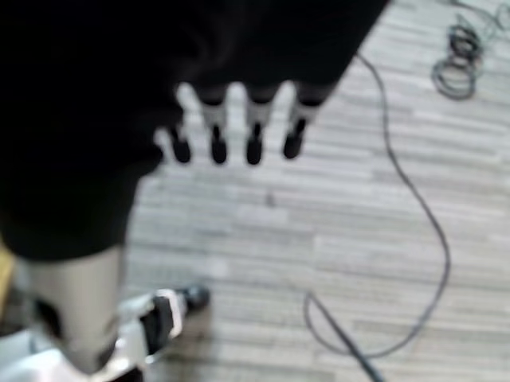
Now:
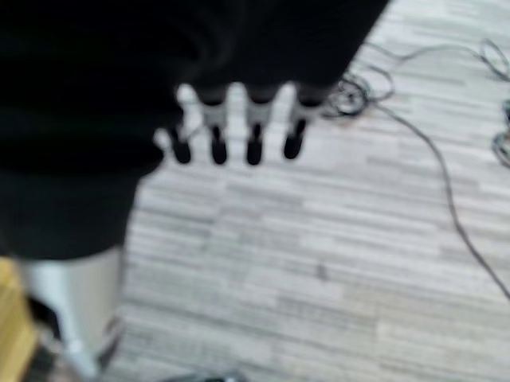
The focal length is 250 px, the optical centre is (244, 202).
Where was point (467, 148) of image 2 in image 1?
[408, 76]
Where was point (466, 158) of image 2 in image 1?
[406, 87]
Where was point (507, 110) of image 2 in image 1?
[450, 36]
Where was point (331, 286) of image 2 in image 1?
[278, 211]
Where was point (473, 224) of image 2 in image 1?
[403, 149]
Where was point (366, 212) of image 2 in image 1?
[311, 144]
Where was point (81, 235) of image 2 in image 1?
on the gripper
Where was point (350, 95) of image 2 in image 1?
hidden
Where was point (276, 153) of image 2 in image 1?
hidden
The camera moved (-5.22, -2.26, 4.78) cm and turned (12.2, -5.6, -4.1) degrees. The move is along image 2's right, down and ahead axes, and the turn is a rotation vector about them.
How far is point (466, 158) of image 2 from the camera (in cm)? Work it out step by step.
In image 1: (406, 87)
Lens distortion: small
With the camera's turn undone = (406, 87) rotated by (-12.2, 5.6, 4.1) degrees = (436, 153)
Shift in x = 436 - 466 = -30 px
Pixels from centre = 436 - 244 = 192 px
Depth = (focal length * move right - pixels from centre * move ahead) / shift = (250 * (-5.22) - 192 * 4.78) / (-30) = (-1305 - 917.76) / (-30) = -2222.76 / (-30) = 74.1 cm
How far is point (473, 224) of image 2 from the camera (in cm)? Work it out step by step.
In image 1: (403, 149)
Lens distortion: small
With the camera's turn undone = (403, 149) rotated by (-12.2, 5.6, 4.1) degrees = (438, 214)
Shift in x = 438 - 473 = -35 px
Pixels from centre = 438 - 244 = 194 px
Depth = (focal length * move right - pixels from centre * move ahead) / shift = (250 * (-5.22) - 194 * 4.78) / (-35) = (-1305 - 927.32) / (-35) = -2232.32 / (-35) = 63.8 cm
